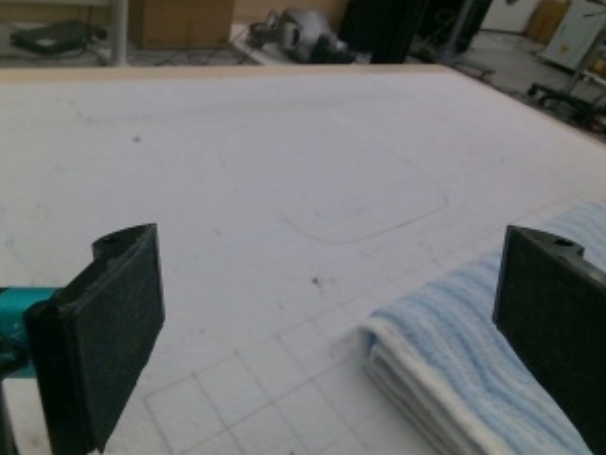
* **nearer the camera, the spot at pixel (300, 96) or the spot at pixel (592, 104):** The spot at pixel (300, 96)
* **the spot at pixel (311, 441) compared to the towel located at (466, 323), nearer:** The spot at pixel (311, 441)
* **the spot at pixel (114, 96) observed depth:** 33.0cm
